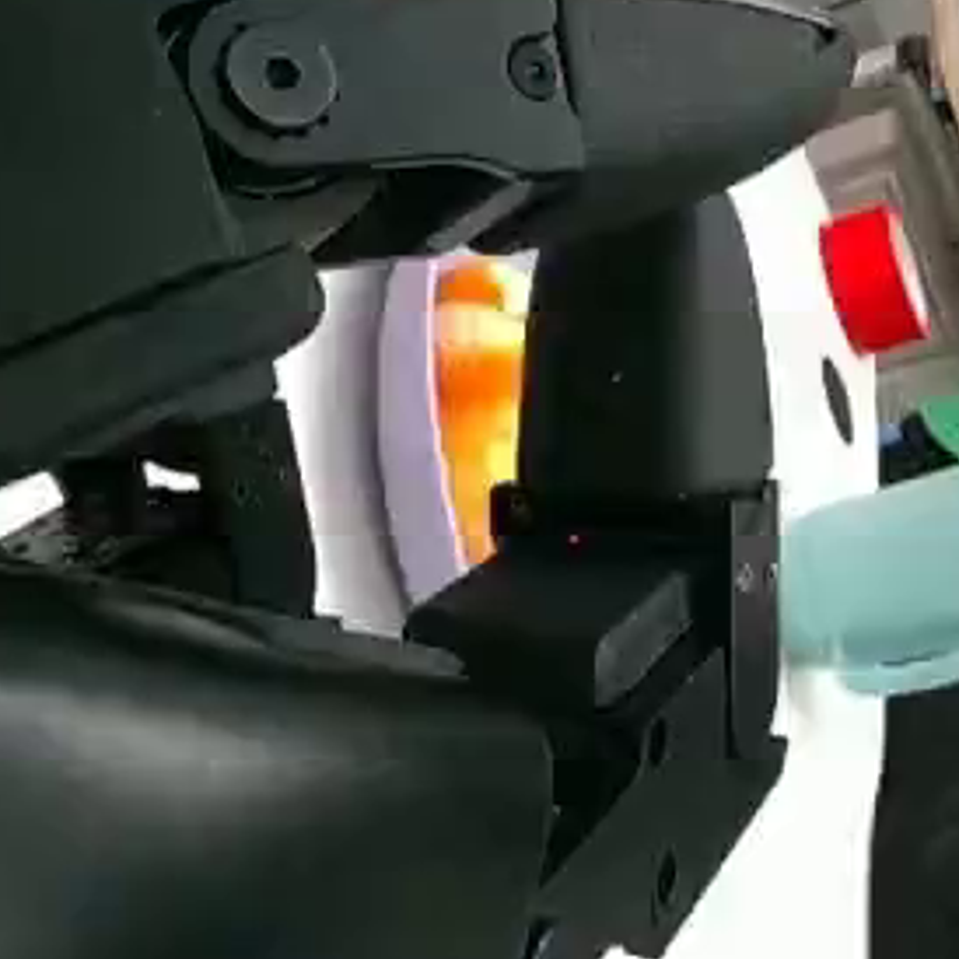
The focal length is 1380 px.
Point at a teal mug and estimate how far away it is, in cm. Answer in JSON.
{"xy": [897, 596], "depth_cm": 56.5}
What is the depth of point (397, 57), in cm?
8.4
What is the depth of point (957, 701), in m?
1.011
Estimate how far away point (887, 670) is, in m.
0.552
